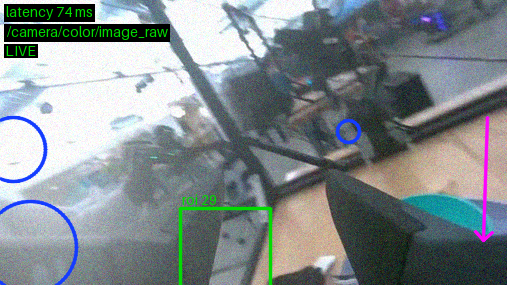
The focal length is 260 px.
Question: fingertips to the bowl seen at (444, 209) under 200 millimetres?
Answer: no

